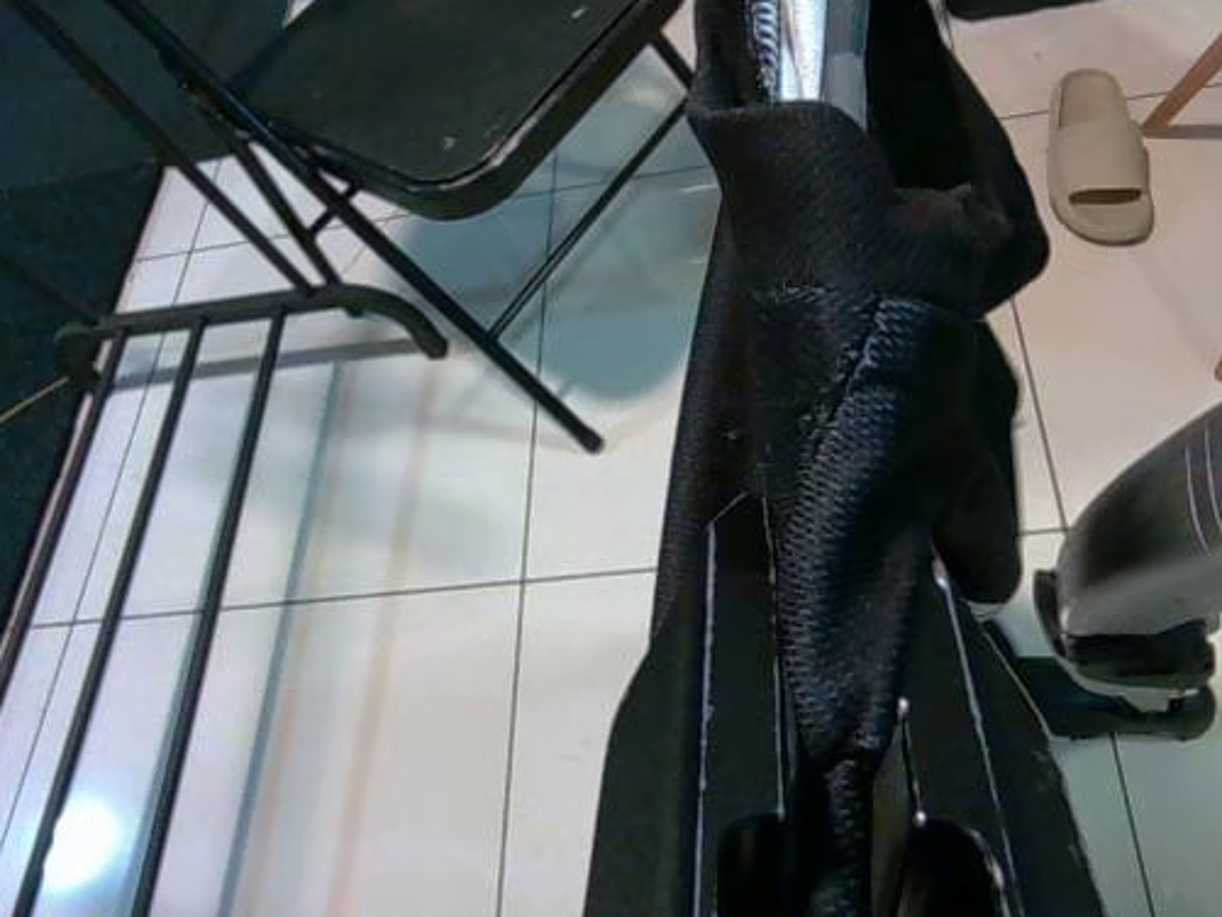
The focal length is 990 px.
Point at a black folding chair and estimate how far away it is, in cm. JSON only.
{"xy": [462, 20], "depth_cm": 91.9}
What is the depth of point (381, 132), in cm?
85.4
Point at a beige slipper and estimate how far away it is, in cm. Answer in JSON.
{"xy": [1101, 157], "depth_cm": 111.9}
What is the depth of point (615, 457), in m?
1.04
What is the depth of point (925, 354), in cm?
8.0
